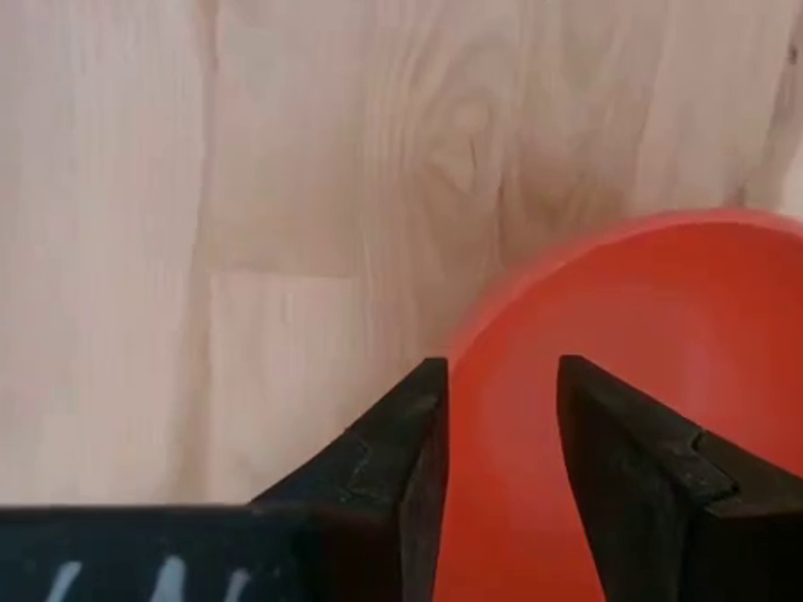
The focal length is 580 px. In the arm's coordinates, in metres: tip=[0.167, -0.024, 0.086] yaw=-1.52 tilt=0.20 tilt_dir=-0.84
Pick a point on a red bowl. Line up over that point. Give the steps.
Red bowl: at (721, 387)
Spot straight below the gripper: (444, 281)
Gap right in the picture ≈ 0.099 m
Gap up in the picture ≈ -0.040 m
Picture right, in the arm's axes = (cos(yaw), sin(yaw)) = (cos(-1.52), sin(-1.52)) = (0.051, -0.999)
Picture up, in the arm's axes = (-sin(yaw), cos(yaw)) = (0.999, 0.051)
Move = gap right × picture right + gap up × picture up = 0.099 × (0.051, -0.999) + (-0.040) × (0.999, 0.051) = (-0.035, -0.101) m
Target = tip + move = (0.167, -0.024) + (-0.035, -0.101) = (0.132, -0.125) m
Length of the move = √((-0.035)² + (-0.101)²) = 0.107 m
Lined up to begin with (within 0.02 m)? 0.107 ≥ 0.02, so no
